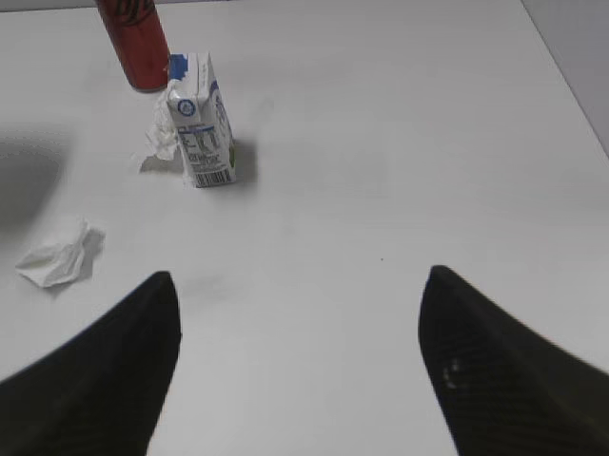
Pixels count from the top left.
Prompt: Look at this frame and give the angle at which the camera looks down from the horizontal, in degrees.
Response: 55

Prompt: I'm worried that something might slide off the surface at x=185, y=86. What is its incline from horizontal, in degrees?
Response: 6

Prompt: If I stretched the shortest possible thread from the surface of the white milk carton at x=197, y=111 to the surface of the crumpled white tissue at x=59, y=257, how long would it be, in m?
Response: 0.092

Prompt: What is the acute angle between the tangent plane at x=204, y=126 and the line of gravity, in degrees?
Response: 6

